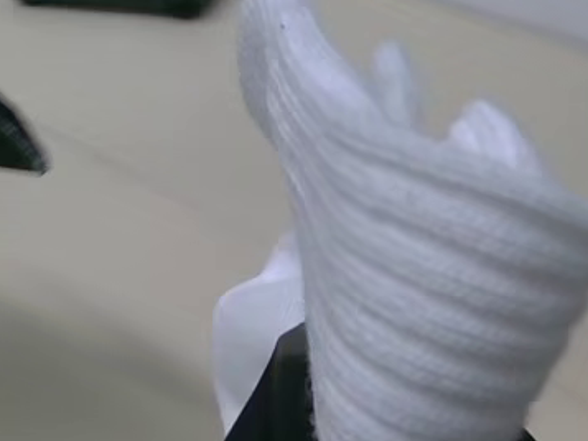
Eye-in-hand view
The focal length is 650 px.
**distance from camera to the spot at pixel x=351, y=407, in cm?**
5.5 cm.

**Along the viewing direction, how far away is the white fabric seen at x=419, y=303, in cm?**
5.3 cm.

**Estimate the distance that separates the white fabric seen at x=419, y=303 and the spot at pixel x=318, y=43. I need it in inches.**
1.2 in.

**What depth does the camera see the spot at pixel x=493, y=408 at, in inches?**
2.1 in.

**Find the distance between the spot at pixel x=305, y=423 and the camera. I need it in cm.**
6.4 cm.

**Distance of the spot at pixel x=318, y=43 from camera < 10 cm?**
Yes.

